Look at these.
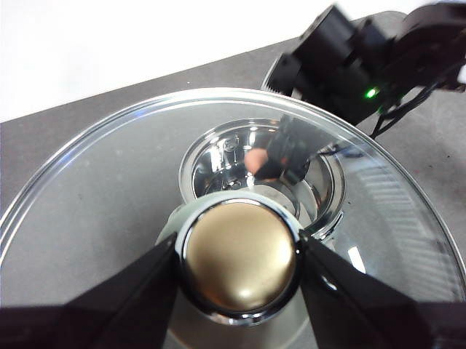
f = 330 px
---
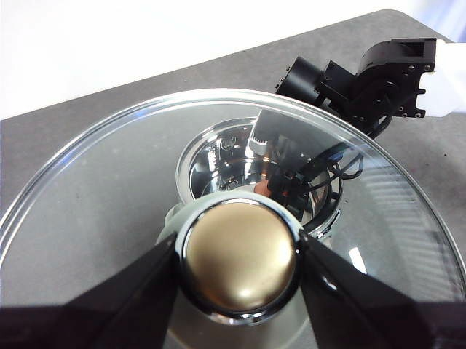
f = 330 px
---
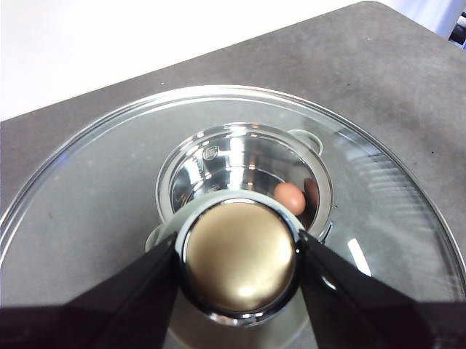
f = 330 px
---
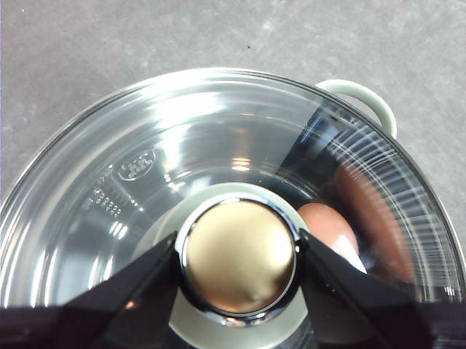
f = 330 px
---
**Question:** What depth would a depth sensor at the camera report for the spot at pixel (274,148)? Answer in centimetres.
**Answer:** 23.3

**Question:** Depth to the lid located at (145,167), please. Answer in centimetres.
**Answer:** 21.8

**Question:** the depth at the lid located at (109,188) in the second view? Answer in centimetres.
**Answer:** 59.7

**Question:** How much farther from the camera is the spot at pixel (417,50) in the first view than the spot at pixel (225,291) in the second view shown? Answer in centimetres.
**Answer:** 19.0

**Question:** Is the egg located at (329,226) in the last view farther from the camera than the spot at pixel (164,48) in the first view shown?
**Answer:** No.

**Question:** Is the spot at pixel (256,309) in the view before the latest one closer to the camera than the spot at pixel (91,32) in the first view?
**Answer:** Yes.

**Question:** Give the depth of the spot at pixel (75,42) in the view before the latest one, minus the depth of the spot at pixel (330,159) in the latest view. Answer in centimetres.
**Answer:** 44.7

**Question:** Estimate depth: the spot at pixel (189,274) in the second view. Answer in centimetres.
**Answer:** 10.5

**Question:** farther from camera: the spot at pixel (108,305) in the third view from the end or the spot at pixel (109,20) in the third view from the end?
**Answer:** spot at pixel (109,20) in the third view from the end

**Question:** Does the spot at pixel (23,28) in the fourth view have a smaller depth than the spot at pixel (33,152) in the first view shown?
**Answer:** Yes.

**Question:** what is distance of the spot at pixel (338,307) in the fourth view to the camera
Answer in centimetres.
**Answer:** 8.6

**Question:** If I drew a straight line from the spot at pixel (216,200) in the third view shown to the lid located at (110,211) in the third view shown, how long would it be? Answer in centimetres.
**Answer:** 51.0

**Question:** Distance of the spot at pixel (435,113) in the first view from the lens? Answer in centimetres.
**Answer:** 75.7

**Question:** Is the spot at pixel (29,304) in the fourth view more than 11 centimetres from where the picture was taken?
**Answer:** Yes.

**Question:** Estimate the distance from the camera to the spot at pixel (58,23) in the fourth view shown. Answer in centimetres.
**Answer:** 39.6

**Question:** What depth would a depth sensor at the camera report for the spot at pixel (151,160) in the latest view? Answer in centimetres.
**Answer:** 21.8

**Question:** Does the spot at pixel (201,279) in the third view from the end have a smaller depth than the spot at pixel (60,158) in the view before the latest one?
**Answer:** Yes.

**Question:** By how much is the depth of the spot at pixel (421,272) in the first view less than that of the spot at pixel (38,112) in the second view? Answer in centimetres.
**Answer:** 54.9

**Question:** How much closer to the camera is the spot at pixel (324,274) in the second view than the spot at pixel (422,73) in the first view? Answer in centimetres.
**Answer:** 20.9

